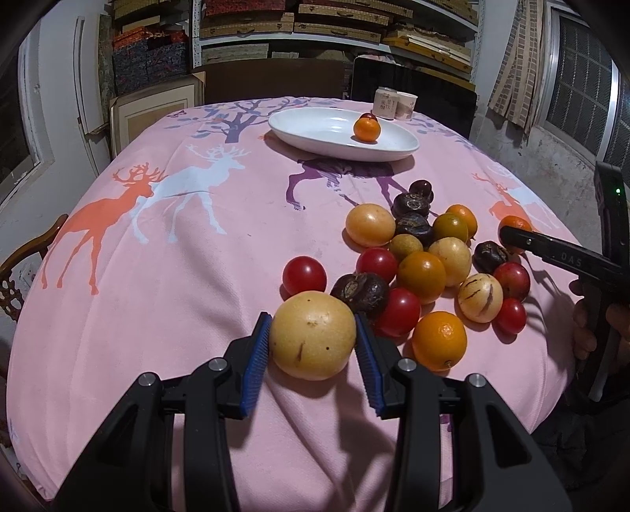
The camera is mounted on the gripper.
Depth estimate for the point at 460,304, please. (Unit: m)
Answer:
The depth is 0.162 metres.
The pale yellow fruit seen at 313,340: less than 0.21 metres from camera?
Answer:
Yes.
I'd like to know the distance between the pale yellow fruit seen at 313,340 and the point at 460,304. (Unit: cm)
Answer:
Just about 13.4 centimetres.
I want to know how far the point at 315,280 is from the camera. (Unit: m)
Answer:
Roughly 0.151 metres from the viewpoint.
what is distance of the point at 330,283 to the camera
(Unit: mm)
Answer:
Around 177 millimetres.
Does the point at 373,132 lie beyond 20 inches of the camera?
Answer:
No.
